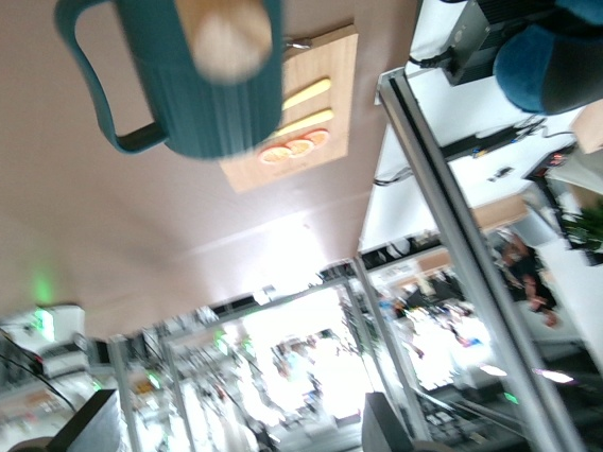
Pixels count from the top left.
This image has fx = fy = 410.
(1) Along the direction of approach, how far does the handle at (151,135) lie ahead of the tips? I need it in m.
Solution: 0.037 meters
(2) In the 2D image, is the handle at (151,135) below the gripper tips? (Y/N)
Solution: N
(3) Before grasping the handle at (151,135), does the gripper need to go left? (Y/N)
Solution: Y
